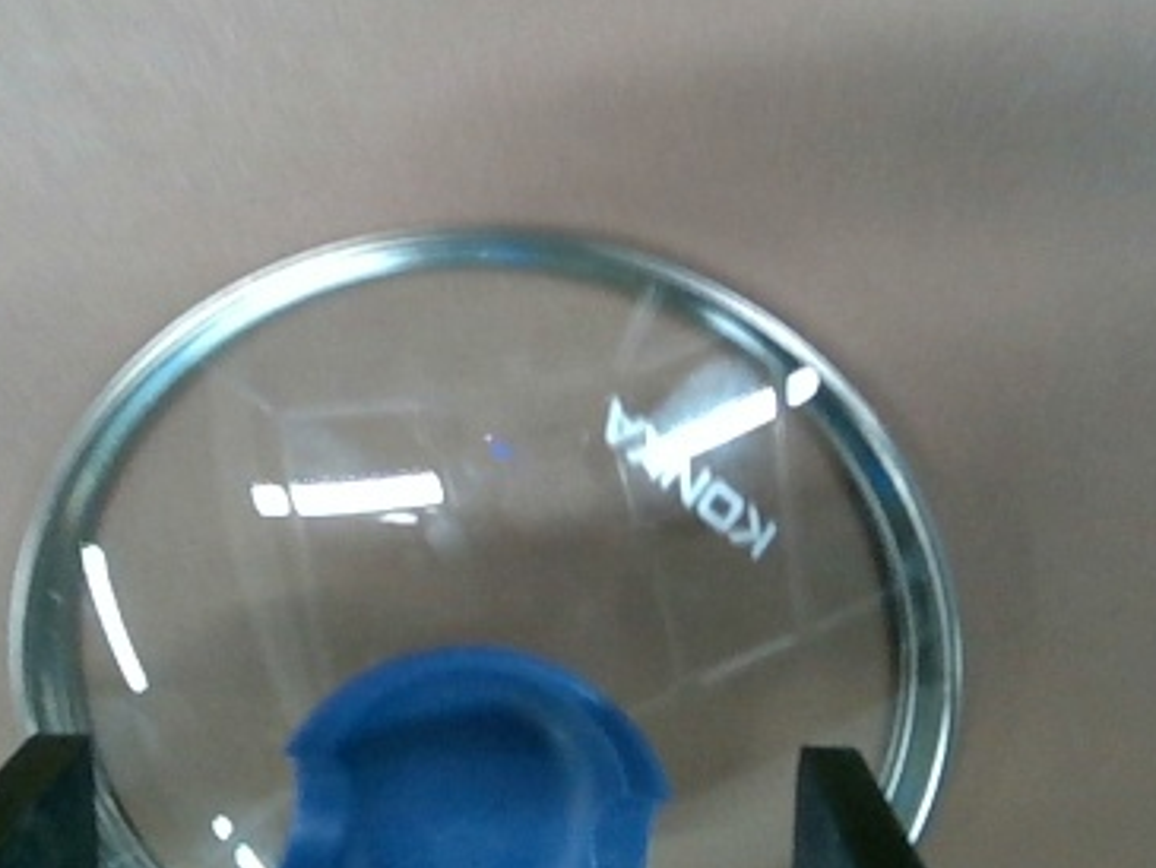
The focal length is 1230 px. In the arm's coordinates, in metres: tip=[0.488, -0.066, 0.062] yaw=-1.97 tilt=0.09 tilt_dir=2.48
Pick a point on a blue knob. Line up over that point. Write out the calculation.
Blue knob: at (467, 822)
Spot straight below the gripper: (453, 773)
Gap right in the image ≈ 0.002 m
Gap up in the image ≈ -0.008 m
Image right, in the arm's axes = (cos(yaw), sin(yaw)) = (cos(-1.97), sin(-1.97)) = (-0.389, -0.921)
Image up, in the arm's axes = (-sin(yaw), cos(yaw)) = (0.921, -0.389)
Move = gap right × image right + gap up × image up = 0.002 × (-0.389, -0.921) + (-0.008) × (0.921, -0.389) = (-0.008, 0.001) m
New position = tip + move = (0.488, -0.066) + (-0.008, 0.001) = (0.480, -0.065) m
Length of the move = √((-0.008)² + 0.001²) = 0.008 m
Lined up before the move (within 0.02 m)? 0.008 < 0.02, so yes
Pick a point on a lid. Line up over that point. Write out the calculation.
Lid: at (486, 502)
Spot straight below the gripper: (453, 773)
Gap right in the image ≈ 0.003 m
Gap up in the image ≈ 0.025 m
Image right, in the arm's axes = (cos(yaw), sin(yaw)) = (cos(-1.97), sin(-1.97)) = (-0.389, -0.921)
Image up, in the arm's axes = (-sin(yaw), cos(yaw)) = (0.921, -0.389)
Move = gap right × image right + gap up × image up = 0.003 × (-0.389, -0.921) + 0.025 × (0.921, -0.389) = (0.022, -0.012) m
New position = tip + move = (0.488, -0.066) + (0.022, -0.012) = (0.510, -0.078) m
Length of the move = √(0.022² + (-0.012)²) = 0.025 m
Lined up before the move (within 0.02 m)? 0.025 ≥ 0.02, so no
